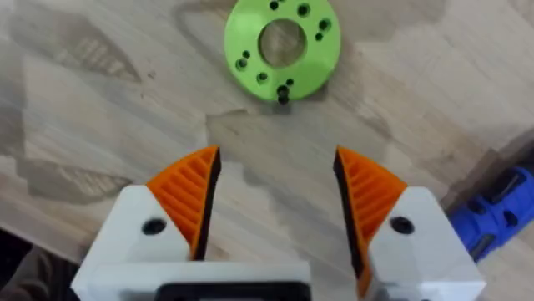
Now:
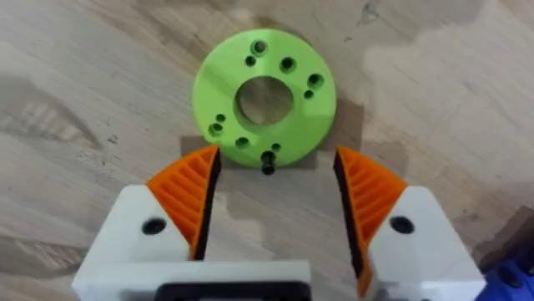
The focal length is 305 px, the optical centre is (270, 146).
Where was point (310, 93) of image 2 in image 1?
[320, 36]
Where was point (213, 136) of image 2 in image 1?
[238, 71]
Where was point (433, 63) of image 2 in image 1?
[420, 18]
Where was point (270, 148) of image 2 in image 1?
[285, 83]
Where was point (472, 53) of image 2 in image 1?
[451, 11]
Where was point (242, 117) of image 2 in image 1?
[263, 54]
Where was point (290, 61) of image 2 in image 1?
[305, 7]
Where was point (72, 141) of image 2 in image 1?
[116, 75]
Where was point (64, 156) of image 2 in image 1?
[109, 88]
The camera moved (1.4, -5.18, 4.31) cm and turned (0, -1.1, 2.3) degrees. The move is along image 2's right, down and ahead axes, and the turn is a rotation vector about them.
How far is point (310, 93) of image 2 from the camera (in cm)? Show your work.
In image 1: (320, 36)
Lens distortion: small
Corrected for the turn = (320, 36) rotated by (0, 1.1, -2.3) degrees = (322, 34)
Disparity in y = 34 − 93 = -59 px
Pixels from centre = 34 − 146 = -112 px
Depth = (focal length × move down − pixels from centre × move ahead) / disparity = (305 × (-5.18) − (-112) × 4.31) / (-59) = (-1579.9 − (-482.72)) / (-59) = -1097.18 / (-59) = 18.6 cm
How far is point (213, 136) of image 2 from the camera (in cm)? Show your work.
In image 1: (238, 71)
Lens distortion: small
Corrected for the turn = (238, 71) rotated by (0, 1.1, -2.3) degrees = (241, 72)
Disparity in y = 72 − 136 = -64 px
Pixels from centre = 72 − 146 = -74 px
Depth = (focal length × move down − pixels from centre × move ahead) / disparity = (305 × (-5.18) − (-74) × 4.31) / (-64) = (-1579.9 − (-318.94)) / (-64) = -1260.96 / (-64) = 19.7 cm
